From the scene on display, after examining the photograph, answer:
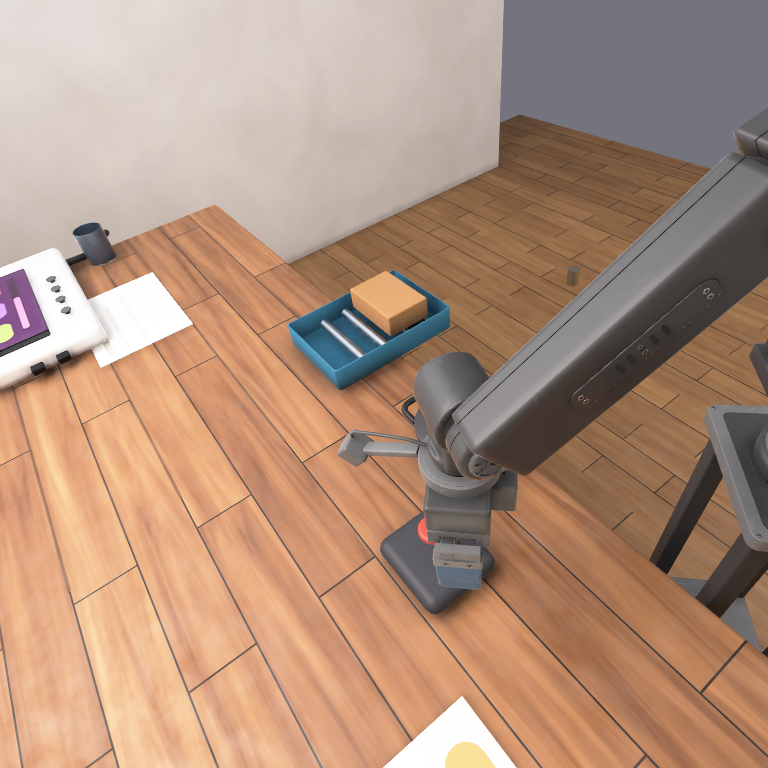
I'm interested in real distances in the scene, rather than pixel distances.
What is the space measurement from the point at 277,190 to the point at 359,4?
84.9cm

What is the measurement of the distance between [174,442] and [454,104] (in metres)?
2.61

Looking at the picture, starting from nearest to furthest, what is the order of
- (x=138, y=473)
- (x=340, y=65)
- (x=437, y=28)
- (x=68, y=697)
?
(x=68, y=697)
(x=138, y=473)
(x=340, y=65)
(x=437, y=28)

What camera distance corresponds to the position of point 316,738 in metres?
0.57

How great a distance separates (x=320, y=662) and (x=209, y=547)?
0.771ft

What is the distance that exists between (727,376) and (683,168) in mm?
1680

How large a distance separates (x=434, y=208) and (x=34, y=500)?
101.75 inches

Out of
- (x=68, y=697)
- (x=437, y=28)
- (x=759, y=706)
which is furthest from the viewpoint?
(x=437, y=28)

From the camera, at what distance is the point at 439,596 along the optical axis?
63.8cm

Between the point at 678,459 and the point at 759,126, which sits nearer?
the point at 759,126

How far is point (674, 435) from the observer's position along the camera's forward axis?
1729 mm

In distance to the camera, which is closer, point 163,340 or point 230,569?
point 230,569

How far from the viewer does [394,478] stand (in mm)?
801

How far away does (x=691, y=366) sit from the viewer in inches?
76.04

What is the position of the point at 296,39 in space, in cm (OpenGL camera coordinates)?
(-36.3, 143.0, -220.6)

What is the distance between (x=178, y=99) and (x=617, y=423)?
2033 millimetres

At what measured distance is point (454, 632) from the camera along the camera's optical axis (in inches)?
25.00

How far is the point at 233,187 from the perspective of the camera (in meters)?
2.38

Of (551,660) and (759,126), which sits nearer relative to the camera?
(759,126)

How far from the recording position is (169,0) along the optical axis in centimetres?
188.9

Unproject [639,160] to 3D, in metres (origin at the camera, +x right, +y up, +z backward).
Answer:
(1.495, 1.307, -3.109)

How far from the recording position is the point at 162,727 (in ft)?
1.97

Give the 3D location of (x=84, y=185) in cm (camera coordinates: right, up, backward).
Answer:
(-114.8, 76.1, -203.7)
